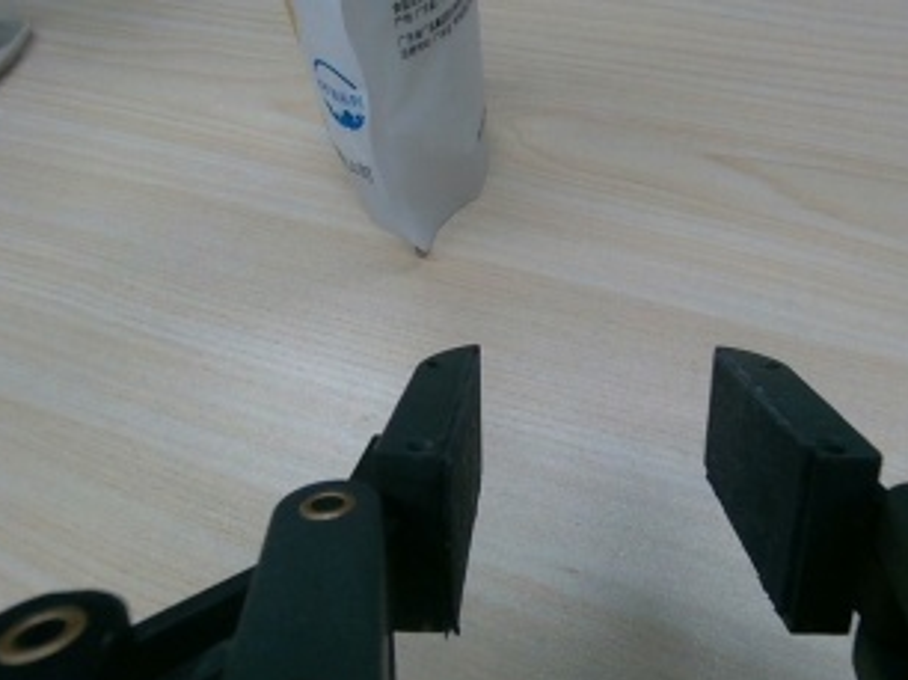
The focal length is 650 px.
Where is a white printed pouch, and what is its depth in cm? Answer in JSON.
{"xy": [393, 51], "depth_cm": 14.7}
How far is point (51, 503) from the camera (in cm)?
14.3
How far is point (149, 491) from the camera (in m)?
0.14
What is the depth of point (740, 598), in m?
0.13
